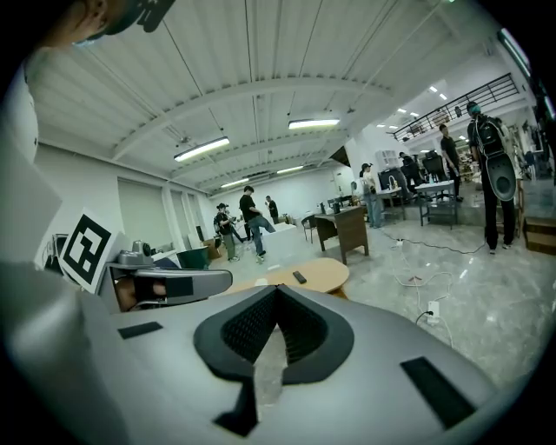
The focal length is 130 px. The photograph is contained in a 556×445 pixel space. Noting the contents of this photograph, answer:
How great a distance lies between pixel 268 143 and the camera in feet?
10.75

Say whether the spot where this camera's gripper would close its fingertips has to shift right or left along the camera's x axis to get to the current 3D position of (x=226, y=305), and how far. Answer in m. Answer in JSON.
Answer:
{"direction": "left", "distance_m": 0.022}

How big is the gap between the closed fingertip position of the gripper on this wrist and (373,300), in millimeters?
1384

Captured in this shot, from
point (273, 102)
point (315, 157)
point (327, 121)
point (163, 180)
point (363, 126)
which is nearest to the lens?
point (273, 102)

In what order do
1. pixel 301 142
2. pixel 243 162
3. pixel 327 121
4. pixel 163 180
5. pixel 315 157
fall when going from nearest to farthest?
pixel 327 121, pixel 163 180, pixel 301 142, pixel 243 162, pixel 315 157

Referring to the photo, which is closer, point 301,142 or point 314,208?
point 301,142

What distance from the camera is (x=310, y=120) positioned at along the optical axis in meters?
2.22

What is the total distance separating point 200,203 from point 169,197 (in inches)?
61.95

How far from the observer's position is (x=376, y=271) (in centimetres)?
128.9

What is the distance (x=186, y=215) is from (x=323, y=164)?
5719 millimetres

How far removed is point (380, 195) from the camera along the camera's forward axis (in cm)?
267.3

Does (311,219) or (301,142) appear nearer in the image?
(311,219)

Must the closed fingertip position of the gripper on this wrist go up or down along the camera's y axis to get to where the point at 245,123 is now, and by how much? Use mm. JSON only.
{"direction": "up", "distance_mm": 2093}

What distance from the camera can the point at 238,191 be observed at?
5.07 m

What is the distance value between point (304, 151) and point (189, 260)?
5188mm

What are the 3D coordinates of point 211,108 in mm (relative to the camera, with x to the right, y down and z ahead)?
(-1059, -1870, 1631)

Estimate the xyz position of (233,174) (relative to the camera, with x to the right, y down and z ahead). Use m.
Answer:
(-1.676, -1.862, 4.870)

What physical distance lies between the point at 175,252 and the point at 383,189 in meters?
5.38

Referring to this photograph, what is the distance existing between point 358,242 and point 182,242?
172.15 inches

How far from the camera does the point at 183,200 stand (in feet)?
13.73

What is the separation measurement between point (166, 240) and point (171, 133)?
269.7 centimetres

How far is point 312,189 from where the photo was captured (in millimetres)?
5076

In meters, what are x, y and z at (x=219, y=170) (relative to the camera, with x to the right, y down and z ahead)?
(-2.053, -1.846, 4.385)

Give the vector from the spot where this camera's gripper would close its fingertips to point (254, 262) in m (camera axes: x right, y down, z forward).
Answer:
(-0.468, 0.891, 2.785)

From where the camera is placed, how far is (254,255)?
3509 mm

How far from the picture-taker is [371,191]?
266.1 cm
